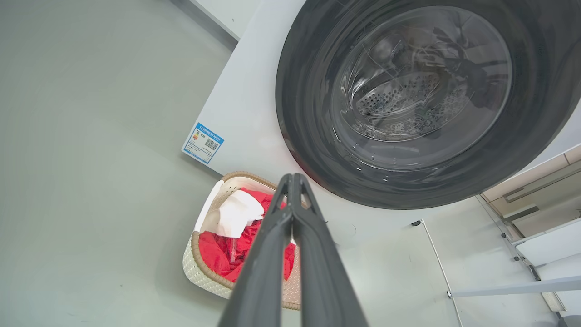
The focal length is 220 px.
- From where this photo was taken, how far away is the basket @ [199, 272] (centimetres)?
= 38
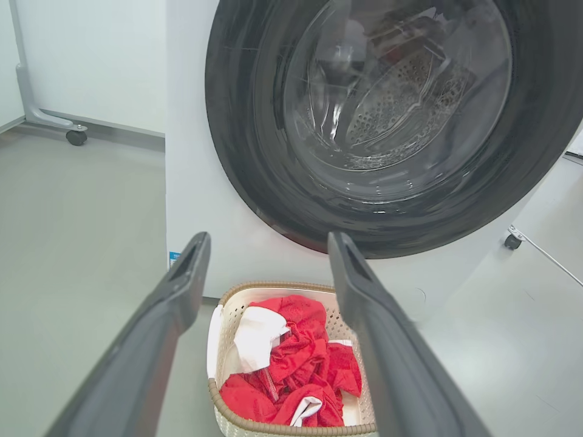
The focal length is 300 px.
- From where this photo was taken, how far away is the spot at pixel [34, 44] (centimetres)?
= 100
